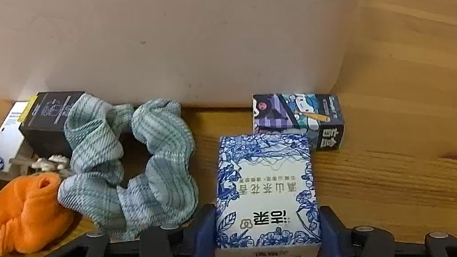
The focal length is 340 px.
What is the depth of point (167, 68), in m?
0.170
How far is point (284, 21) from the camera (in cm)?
14.9
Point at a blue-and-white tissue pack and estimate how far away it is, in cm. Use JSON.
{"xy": [266, 194], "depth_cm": 13.6}
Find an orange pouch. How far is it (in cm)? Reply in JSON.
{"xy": [26, 217], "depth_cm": 13.6}
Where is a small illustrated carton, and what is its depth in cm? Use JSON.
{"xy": [298, 122], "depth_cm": 17.7}
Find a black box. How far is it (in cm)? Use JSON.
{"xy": [49, 117], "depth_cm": 16.5}
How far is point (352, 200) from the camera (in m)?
0.173
